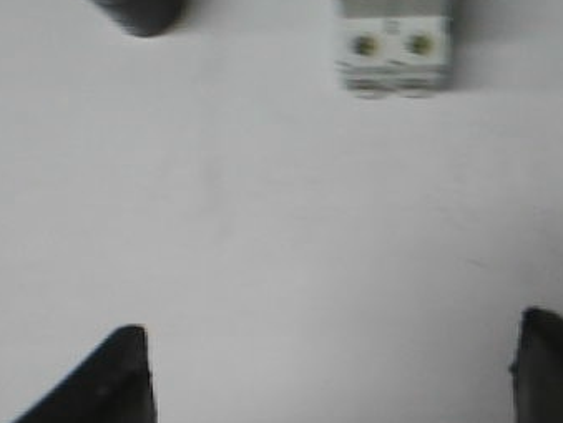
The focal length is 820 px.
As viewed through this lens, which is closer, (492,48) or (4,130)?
(492,48)

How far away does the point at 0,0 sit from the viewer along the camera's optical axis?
1.066 feet

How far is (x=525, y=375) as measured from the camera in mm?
110

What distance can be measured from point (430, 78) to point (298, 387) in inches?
4.67

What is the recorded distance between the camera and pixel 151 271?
0.307 metres

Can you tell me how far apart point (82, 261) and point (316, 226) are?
88mm

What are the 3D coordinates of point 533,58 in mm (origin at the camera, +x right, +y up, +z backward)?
(93, 56, -294)

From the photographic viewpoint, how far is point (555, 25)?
11.56 inches

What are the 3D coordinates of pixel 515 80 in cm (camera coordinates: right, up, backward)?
(8.6, 4.8, -29.4)

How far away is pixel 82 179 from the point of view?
1.030 feet

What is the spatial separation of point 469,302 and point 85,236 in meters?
0.143

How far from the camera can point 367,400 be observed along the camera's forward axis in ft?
0.959

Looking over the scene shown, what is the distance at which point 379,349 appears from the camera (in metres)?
0.293

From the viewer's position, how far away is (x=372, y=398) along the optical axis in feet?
0.958

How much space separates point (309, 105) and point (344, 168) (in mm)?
27

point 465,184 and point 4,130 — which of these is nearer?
point 465,184

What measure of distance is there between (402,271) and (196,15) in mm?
125

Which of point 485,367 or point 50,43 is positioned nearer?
point 485,367

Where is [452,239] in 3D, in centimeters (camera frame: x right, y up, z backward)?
(6.2, -1.0, -29.3)

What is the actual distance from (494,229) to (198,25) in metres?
0.135

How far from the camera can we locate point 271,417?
0.972 feet
